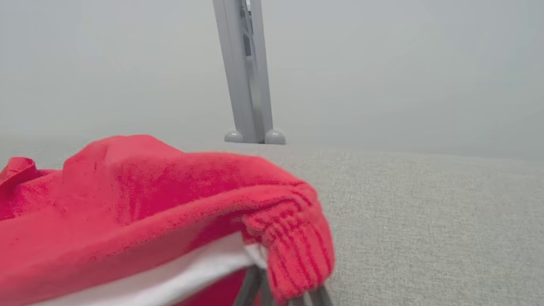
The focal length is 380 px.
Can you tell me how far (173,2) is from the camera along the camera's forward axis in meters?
0.629

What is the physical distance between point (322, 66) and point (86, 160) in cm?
46.0

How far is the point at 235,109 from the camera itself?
70.2 centimetres

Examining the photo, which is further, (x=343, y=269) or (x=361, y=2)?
(x=361, y=2)

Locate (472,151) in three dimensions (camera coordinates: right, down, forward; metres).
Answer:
(0.324, -0.003, 0.613)

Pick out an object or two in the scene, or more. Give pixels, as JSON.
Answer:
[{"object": "red ribbed cuff", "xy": [293, 250]}]

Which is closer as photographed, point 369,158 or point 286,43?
point 369,158

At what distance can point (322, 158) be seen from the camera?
0.372 m

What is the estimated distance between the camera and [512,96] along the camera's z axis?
55.6 cm

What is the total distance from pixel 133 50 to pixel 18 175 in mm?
446

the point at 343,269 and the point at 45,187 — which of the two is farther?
the point at 45,187

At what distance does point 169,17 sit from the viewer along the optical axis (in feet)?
2.108

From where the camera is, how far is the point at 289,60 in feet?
2.082

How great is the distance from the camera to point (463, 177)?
325 mm

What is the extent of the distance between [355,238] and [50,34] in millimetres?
712

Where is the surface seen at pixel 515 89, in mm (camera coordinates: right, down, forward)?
(350, -91, 552)

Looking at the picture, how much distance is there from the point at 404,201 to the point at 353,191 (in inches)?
1.61

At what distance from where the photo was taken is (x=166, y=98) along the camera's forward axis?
2.371 ft
